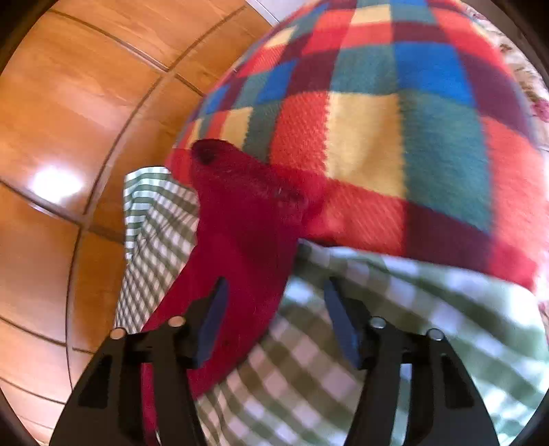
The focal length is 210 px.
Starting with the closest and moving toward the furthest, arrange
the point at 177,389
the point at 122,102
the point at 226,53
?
the point at 177,389 < the point at 122,102 < the point at 226,53

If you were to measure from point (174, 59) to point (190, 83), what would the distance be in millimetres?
78

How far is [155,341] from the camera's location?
60mm

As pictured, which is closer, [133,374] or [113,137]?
[133,374]

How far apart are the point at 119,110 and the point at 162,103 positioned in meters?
0.101

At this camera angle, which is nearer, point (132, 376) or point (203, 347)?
point (132, 376)

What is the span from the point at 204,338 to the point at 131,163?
442mm

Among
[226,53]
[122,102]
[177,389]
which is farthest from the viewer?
[226,53]

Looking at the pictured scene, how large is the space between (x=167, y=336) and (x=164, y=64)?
50.8cm

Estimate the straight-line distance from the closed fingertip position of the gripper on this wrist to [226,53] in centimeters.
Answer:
55.3

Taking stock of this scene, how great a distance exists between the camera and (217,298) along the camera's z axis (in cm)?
9.8

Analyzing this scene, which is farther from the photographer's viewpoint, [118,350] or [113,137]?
[113,137]

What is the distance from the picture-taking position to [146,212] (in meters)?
0.405

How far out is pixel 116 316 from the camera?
392mm

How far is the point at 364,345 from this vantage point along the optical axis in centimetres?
6.8

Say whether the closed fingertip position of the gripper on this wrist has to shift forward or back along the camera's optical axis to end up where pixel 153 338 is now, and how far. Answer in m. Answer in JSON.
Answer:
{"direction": "back", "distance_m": 0.067}

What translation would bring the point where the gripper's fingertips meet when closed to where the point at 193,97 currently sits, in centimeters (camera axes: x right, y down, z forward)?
(-19.6, -33.6, 26.6)

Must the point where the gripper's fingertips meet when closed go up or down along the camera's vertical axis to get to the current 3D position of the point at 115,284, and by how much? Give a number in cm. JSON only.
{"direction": "down", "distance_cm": 11.3}

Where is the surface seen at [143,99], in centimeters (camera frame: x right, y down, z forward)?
(-28.2, -26.8, 31.6)

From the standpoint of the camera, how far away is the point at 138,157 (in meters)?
0.367

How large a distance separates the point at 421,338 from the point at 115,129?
1.719 feet

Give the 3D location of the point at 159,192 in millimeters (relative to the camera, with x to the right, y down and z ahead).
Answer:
(-254, -72, 399)

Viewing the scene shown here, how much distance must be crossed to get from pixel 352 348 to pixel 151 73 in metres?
0.531

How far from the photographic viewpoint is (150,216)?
0.392m

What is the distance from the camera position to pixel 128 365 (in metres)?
0.049

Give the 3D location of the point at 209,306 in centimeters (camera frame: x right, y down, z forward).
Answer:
(-3.1, 3.7, 8.8)

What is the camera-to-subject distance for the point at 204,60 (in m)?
0.362
